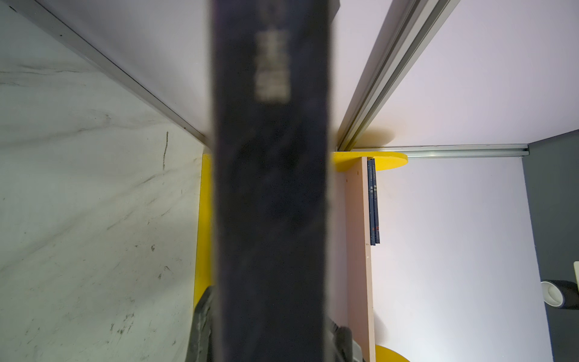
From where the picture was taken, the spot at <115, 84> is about 28 centimetres away.
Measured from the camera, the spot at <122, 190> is 29 centimetres away.
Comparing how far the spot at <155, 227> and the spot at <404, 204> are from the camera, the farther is the spot at <404, 204>.
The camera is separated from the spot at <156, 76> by 33 centimetres.
